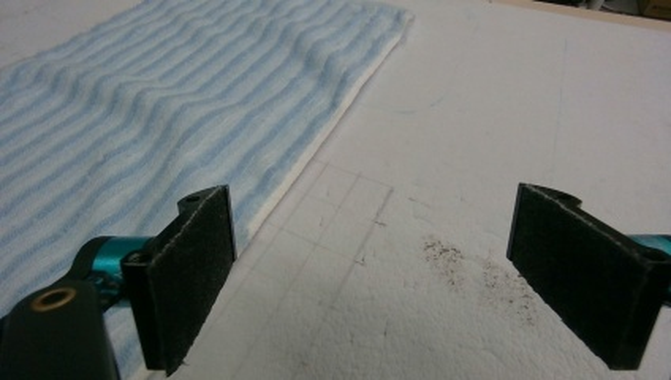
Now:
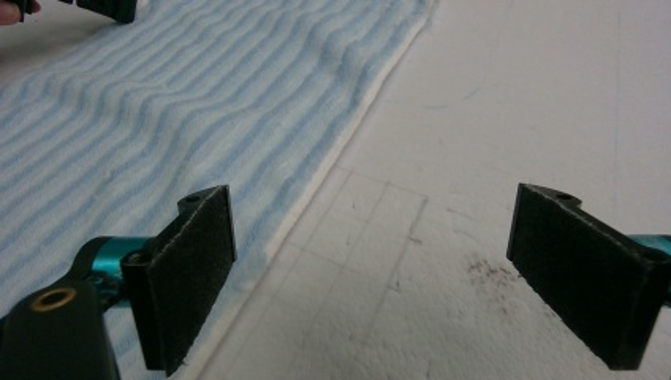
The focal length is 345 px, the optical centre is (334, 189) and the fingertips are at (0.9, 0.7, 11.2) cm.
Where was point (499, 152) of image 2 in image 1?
[457, 153]
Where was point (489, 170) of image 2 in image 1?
[448, 167]
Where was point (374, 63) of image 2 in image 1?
[353, 71]
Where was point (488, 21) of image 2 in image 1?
[455, 41]
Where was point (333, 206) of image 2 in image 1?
[309, 193]
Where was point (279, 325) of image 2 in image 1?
[256, 293]
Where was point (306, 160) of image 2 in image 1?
[287, 153]
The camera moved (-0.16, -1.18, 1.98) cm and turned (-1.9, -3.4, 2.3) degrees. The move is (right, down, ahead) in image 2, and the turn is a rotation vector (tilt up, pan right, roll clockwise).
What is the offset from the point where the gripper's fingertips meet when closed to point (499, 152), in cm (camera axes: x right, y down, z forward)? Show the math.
Same point in image 1: (457, 153)
Lens distortion: small
Without the rotation = (457, 153) rotated by (1.9, 3.4, -2.3) degrees = (479, 135)
Parallax in x = 479 - 499 = -20 px
Pixels from centre = 479 - 334 = 145 px
Depth = (focal length × move right - pixels from centre × move ahead) / parallax = (345 × (-0.16) - 145 × 1.98) / (-20) = (-55.2 - 287.1) / (-20) = -342.3 / (-20) = 17.1 cm
Right of the camera = (x - centre x) × depth / focal length = (499 - 334) × 17.1 / 345 = 8.2 cm
Down from the camera = (y - centre y) × depth / focal length = (152 - 189) × 17.1 / 345 = -1.8 cm
From the fingertips = (right, down, depth) - fingertips = (8.2, -1.8, 17.1) - (0.9, 0.7, 11.2) = (7.3, -2.5, 5.9) cm
Between the fingers? no
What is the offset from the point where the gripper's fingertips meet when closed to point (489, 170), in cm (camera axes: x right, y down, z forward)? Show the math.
Same point in image 1: (448, 167)
Lens distortion: small
Without the rotation = (448, 167) rotated by (1.9, 3.4, -2.3) degrees = (470, 150)
Parallax in y = 150 - 170 = -20 px
Pixels from centre = 150 - 189 = -39 px
Depth = (focal length × move down - pixels from centre × move ahead) / parallax = (345 × (-1.18) - (-39) × 1.98) / (-20) = (-407.1 - (-77.22)) / (-20) = -329.88 / (-20) = 16.5 cm
Right of the camera = (x - centre x) × depth / focal length = (489 - 334) × 16.5 / 345 = 7.4 cm
Down from the camera = (y - centre y) × depth / focal length = (170 - 189) × 16.5 / 345 = -0.9 cm
From the fingertips = (right, down, depth) - fingertips = (7.4, -0.9, 16.5) - (0.9, 0.7, 11.2) = (6.5, -1.6, 5.3) cm
Between the fingers? no
